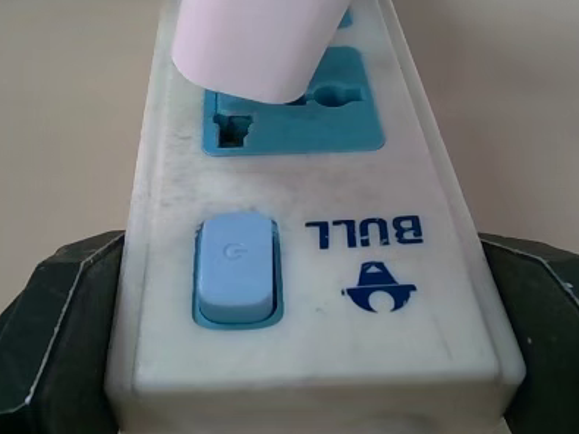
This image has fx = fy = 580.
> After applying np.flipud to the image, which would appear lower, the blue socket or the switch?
the blue socket
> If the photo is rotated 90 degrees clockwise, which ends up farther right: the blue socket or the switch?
the blue socket
